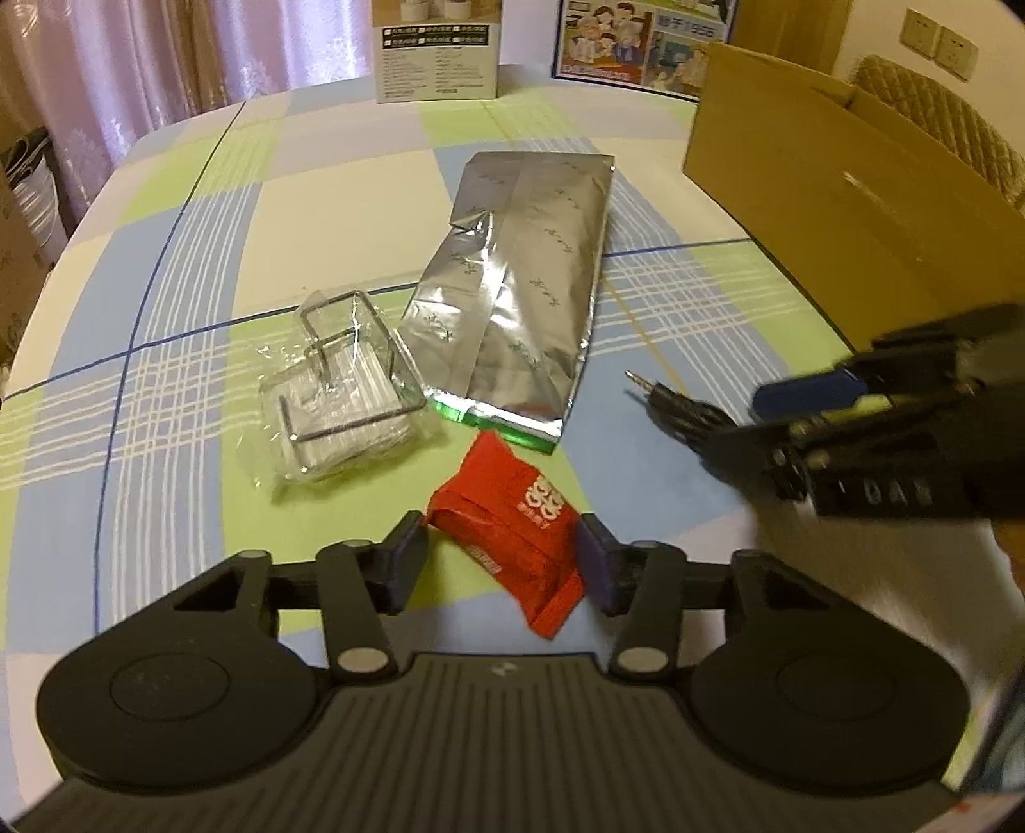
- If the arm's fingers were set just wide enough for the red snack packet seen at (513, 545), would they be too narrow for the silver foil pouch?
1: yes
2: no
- 1
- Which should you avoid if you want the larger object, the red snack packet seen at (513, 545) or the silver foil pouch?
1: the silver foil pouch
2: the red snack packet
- 2
